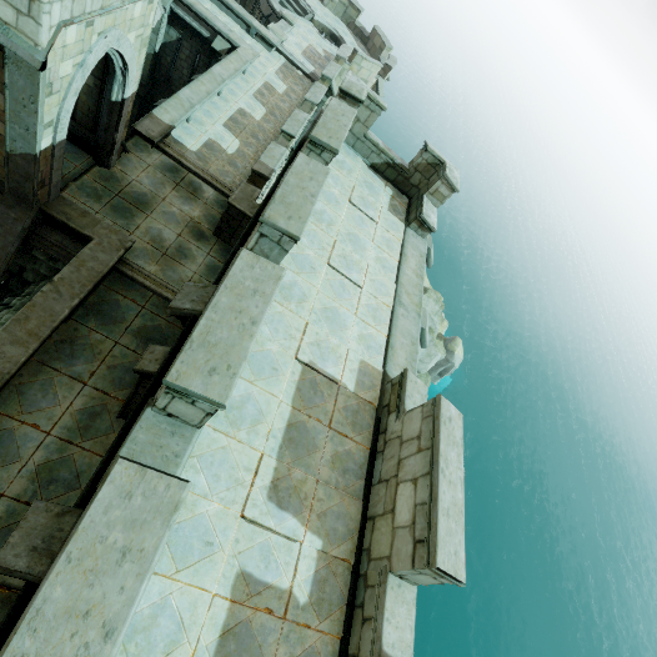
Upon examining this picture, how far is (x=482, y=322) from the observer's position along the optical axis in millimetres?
74457

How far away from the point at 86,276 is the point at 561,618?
64.8 meters

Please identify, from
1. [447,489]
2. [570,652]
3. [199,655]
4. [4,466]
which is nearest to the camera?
[199,655]

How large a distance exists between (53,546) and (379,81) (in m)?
32.4

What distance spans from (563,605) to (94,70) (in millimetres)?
67468

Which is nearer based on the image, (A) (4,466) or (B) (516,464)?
(A) (4,466)

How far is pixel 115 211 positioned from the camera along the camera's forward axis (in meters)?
11.7

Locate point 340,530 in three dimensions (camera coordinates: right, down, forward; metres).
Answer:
(0.16, 2.80, 5.37)

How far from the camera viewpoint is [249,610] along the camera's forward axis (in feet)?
13.9

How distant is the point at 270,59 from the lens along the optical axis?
23.0 metres

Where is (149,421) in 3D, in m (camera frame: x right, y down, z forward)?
(-1.93, 1.01, 4.21)

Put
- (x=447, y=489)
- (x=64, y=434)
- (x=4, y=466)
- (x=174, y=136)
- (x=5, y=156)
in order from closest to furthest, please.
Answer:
(x=447, y=489)
(x=4, y=466)
(x=64, y=434)
(x=5, y=156)
(x=174, y=136)

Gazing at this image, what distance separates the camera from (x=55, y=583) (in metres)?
2.55

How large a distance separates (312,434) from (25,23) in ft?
26.9

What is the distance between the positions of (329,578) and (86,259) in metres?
9.02

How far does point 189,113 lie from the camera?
15.4m

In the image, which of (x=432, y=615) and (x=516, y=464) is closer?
(x=432, y=615)

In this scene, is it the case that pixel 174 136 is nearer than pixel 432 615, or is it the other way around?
pixel 174 136

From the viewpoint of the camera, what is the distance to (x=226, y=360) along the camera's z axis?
414 cm

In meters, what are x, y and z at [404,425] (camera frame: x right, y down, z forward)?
(1.18, 1.53, 6.18)

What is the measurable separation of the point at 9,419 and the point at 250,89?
60.2 feet

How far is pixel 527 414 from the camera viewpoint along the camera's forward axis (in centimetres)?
7054

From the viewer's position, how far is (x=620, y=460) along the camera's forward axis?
77894mm
